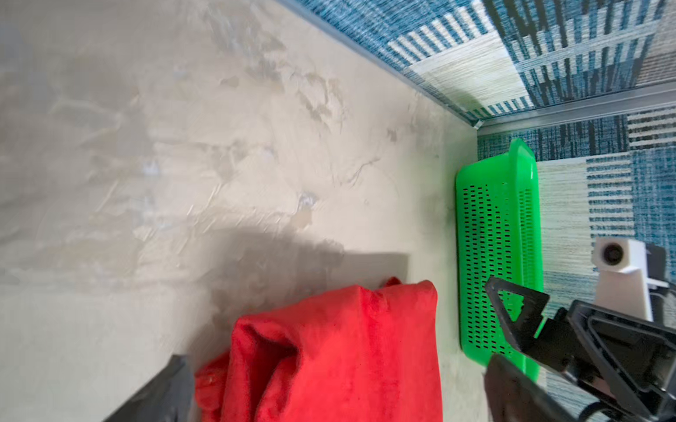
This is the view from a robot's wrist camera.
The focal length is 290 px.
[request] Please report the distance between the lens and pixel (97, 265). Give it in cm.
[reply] 14.0 cm
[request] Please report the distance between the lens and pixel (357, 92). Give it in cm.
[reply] 29.9 cm
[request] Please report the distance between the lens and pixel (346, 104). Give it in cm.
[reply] 28.4 cm
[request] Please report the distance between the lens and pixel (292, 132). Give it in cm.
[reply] 23.2 cm
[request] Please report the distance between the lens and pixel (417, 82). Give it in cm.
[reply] 43.3 cm
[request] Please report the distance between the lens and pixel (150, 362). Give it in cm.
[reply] 15.7 cm
